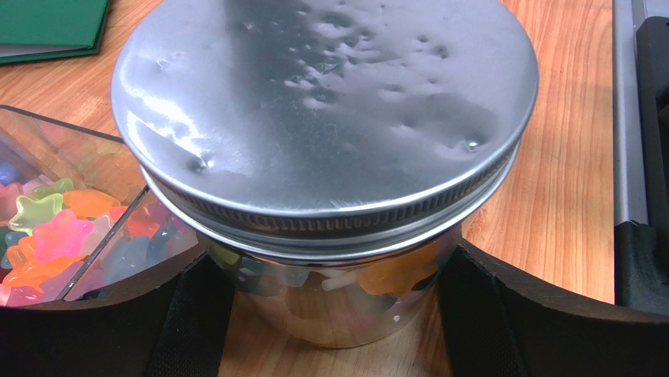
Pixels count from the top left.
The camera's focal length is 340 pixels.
Prompt: Give the distance from the end effector fingertips to the silver lid. [meters] Round it. Just the number.
Response: 0.10

